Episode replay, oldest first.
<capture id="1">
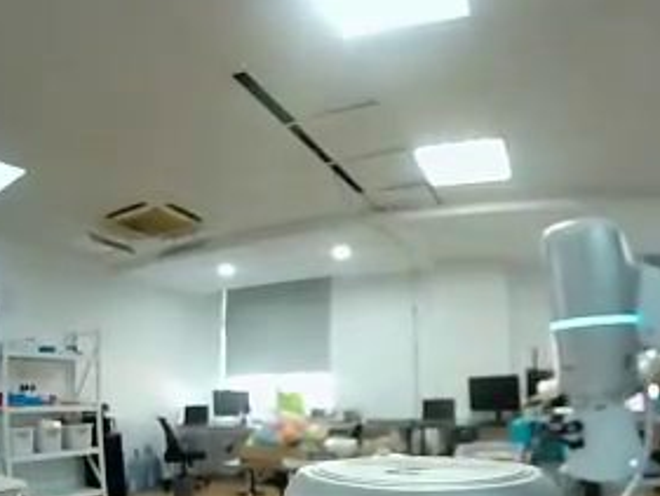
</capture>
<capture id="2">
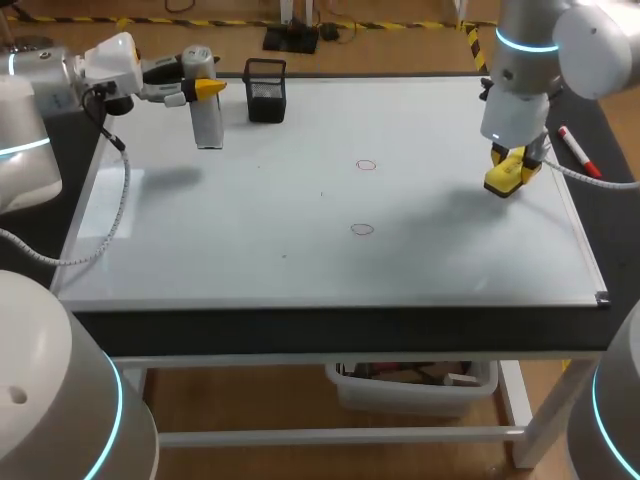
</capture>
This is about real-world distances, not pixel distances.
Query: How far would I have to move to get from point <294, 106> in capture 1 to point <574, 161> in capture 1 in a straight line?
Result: 1.97 m
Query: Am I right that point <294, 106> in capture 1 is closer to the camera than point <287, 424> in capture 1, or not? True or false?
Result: false
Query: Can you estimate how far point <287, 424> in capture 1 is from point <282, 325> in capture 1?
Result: 3.63 m
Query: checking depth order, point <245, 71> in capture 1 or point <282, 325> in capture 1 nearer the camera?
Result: point <245, 71> in capture 1
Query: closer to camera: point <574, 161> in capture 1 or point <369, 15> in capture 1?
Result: point <369, 15> in capture 1
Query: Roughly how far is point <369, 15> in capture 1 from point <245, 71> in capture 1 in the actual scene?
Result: 0.76 m
